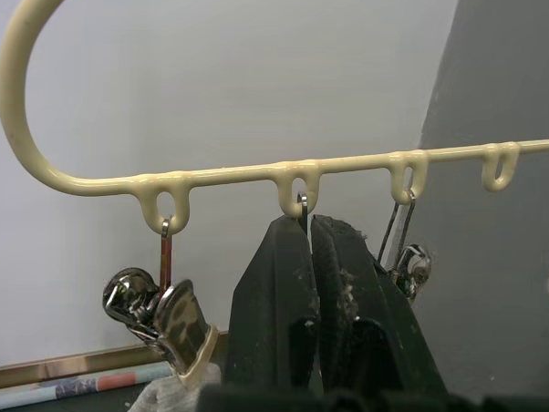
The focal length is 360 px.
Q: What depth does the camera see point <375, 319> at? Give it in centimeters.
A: 6.3 cm
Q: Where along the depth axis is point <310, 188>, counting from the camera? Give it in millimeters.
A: 106 mm
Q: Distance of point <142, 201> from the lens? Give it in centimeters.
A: 10.4 cm
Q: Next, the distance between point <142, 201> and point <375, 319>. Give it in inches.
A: 2.9 in
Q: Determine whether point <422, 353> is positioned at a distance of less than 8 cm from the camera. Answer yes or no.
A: yes
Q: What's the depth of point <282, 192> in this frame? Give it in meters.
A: 0.104 m
